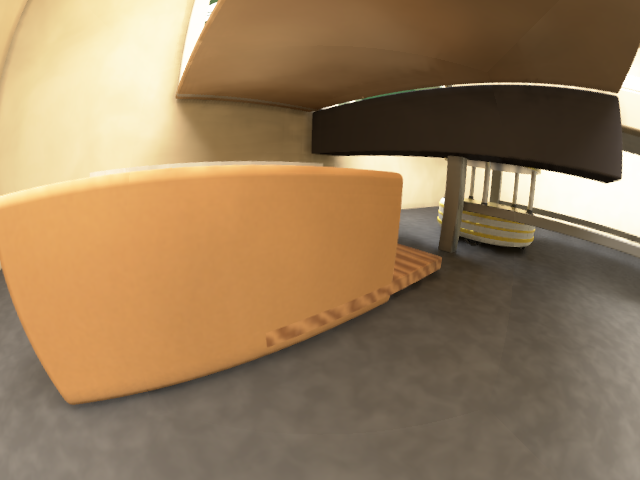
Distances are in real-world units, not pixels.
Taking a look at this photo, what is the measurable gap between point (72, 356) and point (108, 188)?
0.22m

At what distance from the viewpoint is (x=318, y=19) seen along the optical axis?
40.2cm

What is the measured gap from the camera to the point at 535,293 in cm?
55.8

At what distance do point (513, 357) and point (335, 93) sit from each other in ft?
3.69

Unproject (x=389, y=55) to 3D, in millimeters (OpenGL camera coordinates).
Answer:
(201, 533, -558)

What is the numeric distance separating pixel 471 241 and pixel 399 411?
1.03 m

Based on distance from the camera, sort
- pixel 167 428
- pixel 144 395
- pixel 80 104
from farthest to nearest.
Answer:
pixel 80 104 > pixel 144 395 > pixel 167 428

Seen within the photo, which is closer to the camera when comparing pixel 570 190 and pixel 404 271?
pixel 404 271

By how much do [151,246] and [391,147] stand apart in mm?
968

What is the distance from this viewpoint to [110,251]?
0.20 metres

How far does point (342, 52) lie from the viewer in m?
0.57

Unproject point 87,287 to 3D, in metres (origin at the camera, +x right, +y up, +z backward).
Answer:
(-0.258, -0.053, -0.185)

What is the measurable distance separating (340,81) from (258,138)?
1.862 ft

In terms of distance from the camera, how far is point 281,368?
1.150 feet

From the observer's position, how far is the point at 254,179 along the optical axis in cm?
29.1

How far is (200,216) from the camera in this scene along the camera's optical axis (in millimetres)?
260

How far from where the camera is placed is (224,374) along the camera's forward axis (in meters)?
0.32

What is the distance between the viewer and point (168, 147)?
939mm

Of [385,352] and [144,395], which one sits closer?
[144,395]

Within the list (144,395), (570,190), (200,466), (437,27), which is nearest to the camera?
(200,466)

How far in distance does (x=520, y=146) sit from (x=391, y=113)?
55.0 cm

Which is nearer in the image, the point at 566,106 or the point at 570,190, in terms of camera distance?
the point at 566,106

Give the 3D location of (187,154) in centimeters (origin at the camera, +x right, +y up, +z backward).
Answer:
(-62.5, 40.3, -100.6)
